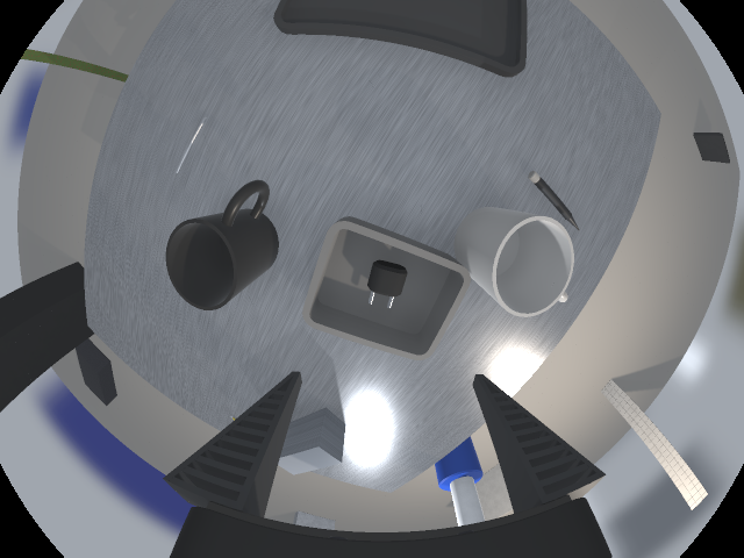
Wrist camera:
* **the charger at column 386, row 280 z-depth:** 9.0in
* **the driver bit at column 191, row 144 relative offset (hand frame):** 8.3in to the left, then 6.6in up, then 5.3in forward
* **TCP correction for the mug at column 209, row 256:** 6.8in to the left, then 1.8in up
* **approach-axis distance from fingertips to the tray at column 376, row 322:** 5.3in
* **hand move to the mug at column 522, row 258:** 5.6in to the right, then 1.5in up, then 4.9in forward
